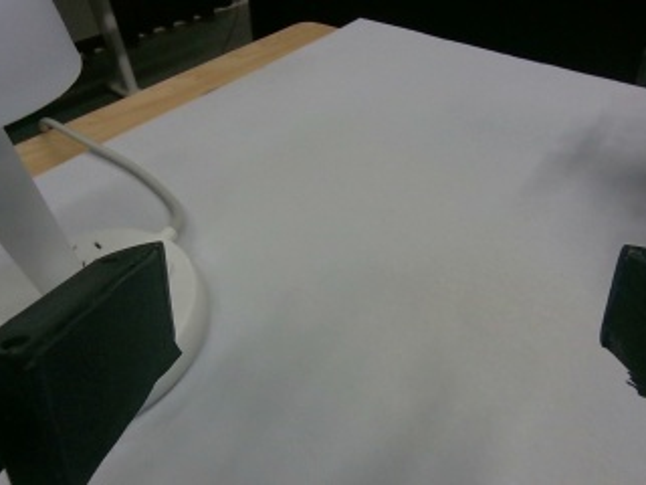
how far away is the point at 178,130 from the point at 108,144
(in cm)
6 cm or so.

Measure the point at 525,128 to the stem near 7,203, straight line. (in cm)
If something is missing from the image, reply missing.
Close to 39 cm.

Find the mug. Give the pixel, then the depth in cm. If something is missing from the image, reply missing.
missing

